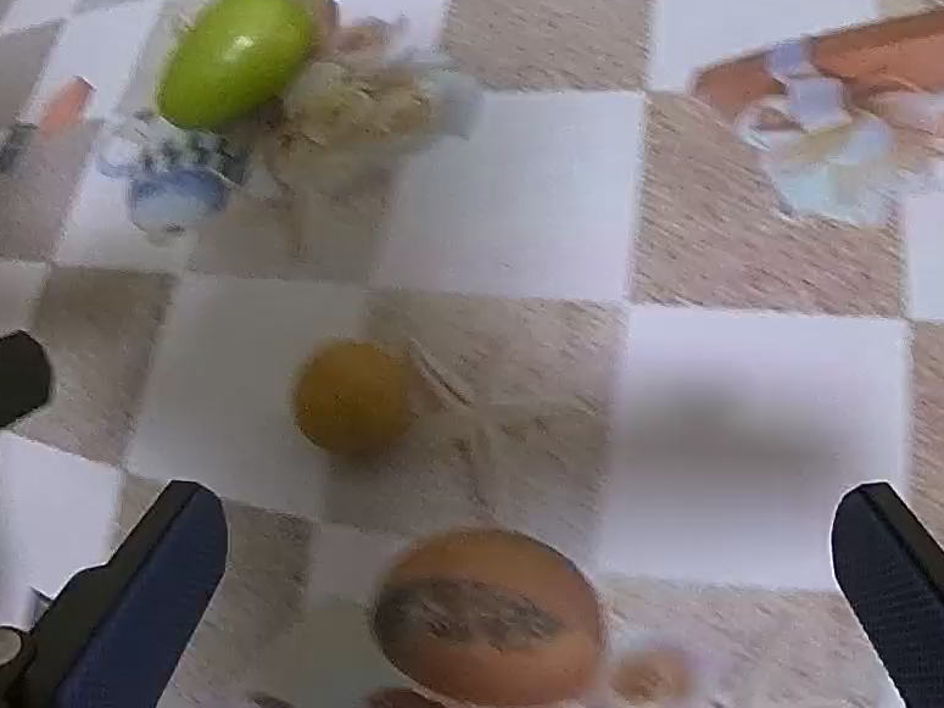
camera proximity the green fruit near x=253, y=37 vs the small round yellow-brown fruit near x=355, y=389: The small round yellow-brown fruit
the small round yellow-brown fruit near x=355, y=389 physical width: 2.7 cm
